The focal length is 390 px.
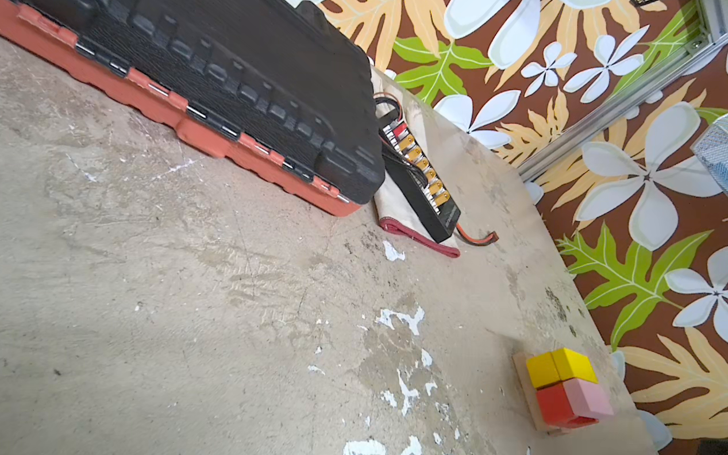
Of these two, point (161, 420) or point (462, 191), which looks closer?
point (161, 420)

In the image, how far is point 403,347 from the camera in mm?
309

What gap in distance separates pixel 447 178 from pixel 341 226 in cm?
28.5

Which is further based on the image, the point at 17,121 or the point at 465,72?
the point at 465,72

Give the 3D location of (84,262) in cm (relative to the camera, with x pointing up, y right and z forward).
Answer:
(-1.6, -13.4, 18.1)

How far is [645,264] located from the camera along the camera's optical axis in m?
0.751

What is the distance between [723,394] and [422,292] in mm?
612

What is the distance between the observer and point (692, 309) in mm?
684

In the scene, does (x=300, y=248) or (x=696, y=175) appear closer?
(x=300, y=248)

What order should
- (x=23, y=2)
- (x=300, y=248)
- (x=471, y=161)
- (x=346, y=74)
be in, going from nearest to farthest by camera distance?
(x=23, y=2) → (x=300, y=248) → (x=346, y=74) → (x=471, y=161)

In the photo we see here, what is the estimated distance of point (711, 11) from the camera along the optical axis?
2.297 ft

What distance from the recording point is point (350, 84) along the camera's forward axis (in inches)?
13.79

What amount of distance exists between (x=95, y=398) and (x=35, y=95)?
6.19 inches

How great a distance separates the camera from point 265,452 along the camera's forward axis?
191 millimetres

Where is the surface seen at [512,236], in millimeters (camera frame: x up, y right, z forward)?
(-16, 240, 642)

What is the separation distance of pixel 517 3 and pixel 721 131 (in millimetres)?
362

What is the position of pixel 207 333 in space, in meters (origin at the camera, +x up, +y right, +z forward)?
(-0.054, -0.086, 0.204)

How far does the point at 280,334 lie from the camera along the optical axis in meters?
0.236

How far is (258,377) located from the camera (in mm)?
211

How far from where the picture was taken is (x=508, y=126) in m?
0.832

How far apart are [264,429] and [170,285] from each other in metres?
0.088

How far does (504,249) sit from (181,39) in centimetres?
49.4

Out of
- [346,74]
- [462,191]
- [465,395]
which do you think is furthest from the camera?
[462,191]
